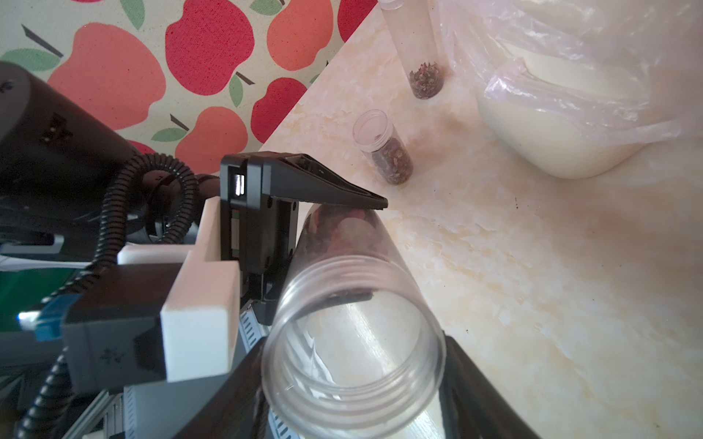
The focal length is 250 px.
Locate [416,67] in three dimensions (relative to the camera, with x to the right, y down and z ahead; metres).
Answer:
(0.100, -0.213, 0.390)

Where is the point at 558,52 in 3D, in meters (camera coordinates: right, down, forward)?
(0.111, -0.080, 0.133)

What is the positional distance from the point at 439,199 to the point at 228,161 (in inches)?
12.05

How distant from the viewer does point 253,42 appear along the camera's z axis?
54.3 cm

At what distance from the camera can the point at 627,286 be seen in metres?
0.251

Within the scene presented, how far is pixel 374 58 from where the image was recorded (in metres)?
0.531

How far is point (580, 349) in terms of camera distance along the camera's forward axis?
25.4 centimetres

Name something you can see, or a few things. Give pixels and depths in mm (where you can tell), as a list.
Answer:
- clear cylindrical jar (383, 266)
- standing jar (416, 45): 356 mm

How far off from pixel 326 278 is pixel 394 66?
51.3 centimetres

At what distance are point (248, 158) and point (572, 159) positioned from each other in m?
0.314

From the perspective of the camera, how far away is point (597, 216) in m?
0.279

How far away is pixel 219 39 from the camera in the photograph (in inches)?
19.90

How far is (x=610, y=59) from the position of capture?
0.395 ft

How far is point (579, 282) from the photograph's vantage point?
0.270 meters

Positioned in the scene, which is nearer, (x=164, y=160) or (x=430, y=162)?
(x=164, y=160)

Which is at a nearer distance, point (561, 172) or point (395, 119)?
point (561, 172)

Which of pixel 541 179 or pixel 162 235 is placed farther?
pixel 541 179

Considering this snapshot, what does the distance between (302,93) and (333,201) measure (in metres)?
0.607
